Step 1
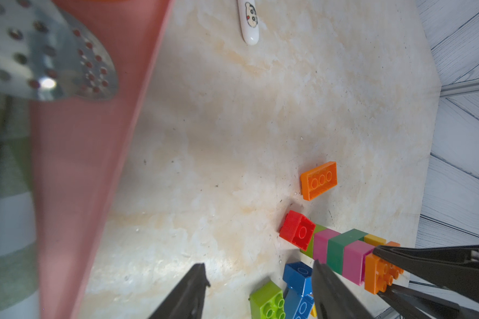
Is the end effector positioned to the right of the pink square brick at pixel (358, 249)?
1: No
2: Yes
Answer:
1
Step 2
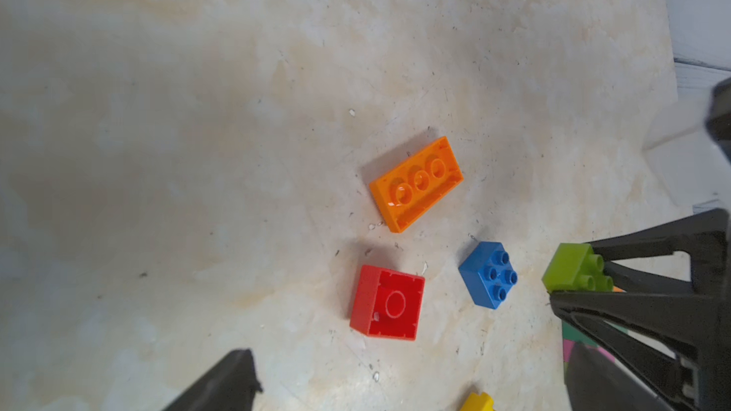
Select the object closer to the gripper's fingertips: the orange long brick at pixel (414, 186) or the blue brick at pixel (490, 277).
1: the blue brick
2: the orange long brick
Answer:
2
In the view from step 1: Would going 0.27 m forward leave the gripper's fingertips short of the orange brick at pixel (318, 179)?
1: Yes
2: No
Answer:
2
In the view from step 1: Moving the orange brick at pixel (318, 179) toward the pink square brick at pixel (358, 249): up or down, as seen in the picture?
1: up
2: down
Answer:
2
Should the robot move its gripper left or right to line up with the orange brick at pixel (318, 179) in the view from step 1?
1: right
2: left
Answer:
1
